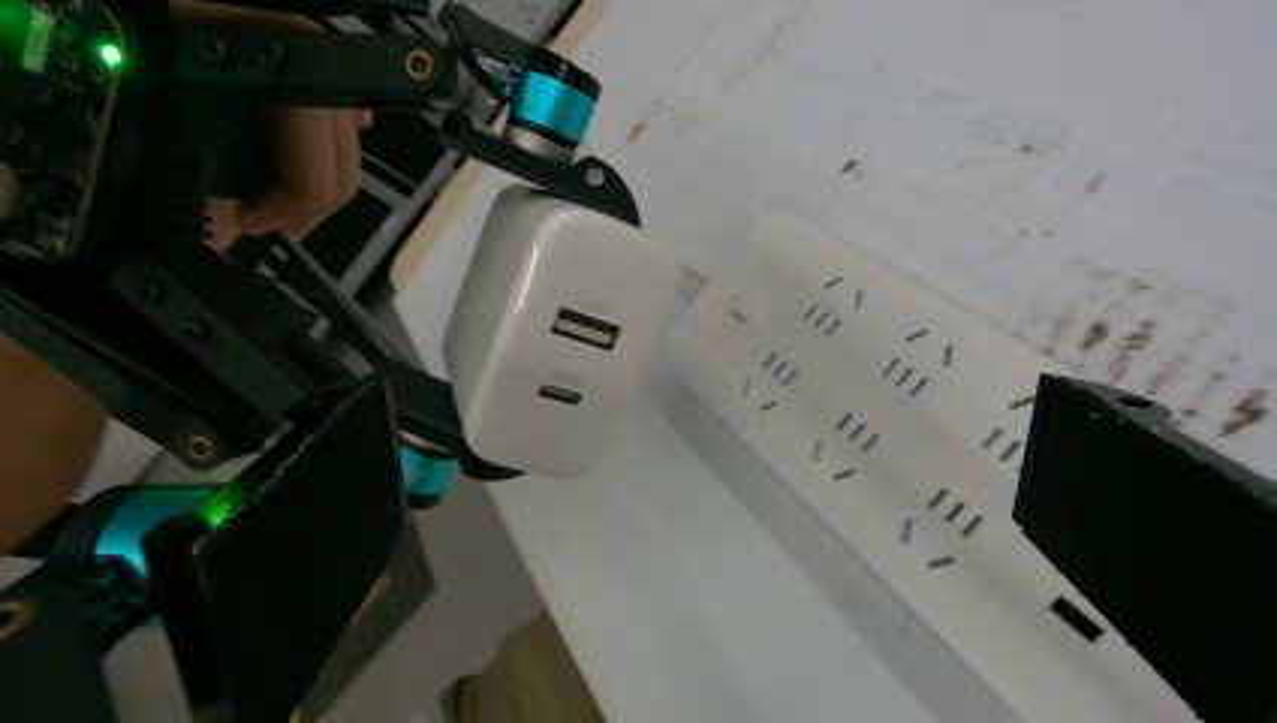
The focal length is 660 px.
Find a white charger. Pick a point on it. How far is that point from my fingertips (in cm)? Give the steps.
Where the fingertips would meet: at (689, 399), depth ≈ 11.2 cm
White charger: at (570, 284), depth ≈ 10.6 cm
Forward = object depth − fingertip depth = 10.6 − 11.2 = -0.6 cm
Right of the fingertips ≈ -2.0 cm
Down from the fingertips ≈ -1.9 cm
Straight-line distance = √(forward² + right² + down²) = √((-0.6)² + (-2.0)² + (-1.9)²) = 2.8 cm
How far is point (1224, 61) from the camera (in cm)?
22.9
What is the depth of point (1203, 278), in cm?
20.9
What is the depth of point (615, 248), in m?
0.106
